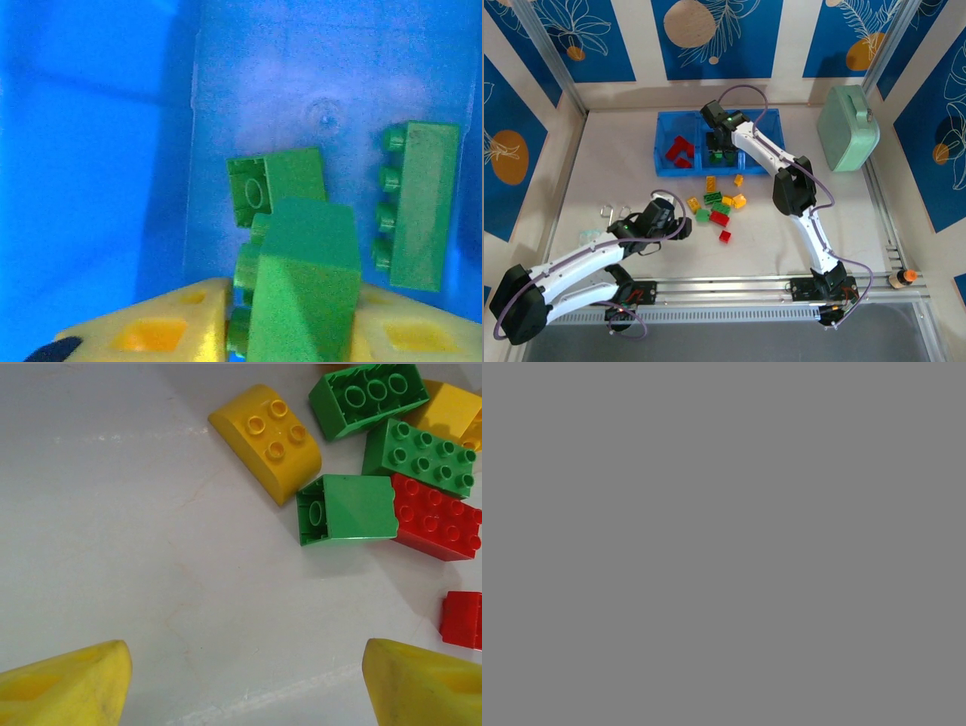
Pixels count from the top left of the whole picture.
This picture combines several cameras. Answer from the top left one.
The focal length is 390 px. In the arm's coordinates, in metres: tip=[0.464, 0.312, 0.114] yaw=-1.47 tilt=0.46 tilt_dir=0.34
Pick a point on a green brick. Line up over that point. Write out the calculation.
Green brick: pixel (301, 266)
Spot straight below the gripper: (285, 296)
Gap right in the image ~ 0.005 m
Gap up in the image ~ 0.015 m
Image right, in the arm's axes = (cos(yaw), sin(yaw)) = (cos(-1.47), sin(-1.47)) = (0.101, -0.995)
Image up, in the arm's axes = (-sin(yaw), cos(yaw)) = (0.995, 0.101)
Move = gap right * image right + gap up * image up = 0.005 * (0.101, -0.995) + 0.015 * (0.995, 0.101) = (0.015, -0.003) m
Goal = tip + move = (0.464, 0.312) + (0.015, -0.003) = (0.479, 0.309) m
Distance to move = sqrt(0.015**2 + (-0.003)**2) = 0.015 m
Lined up before the move (within 0.02 m)? 0.015 < 0.02, so yes
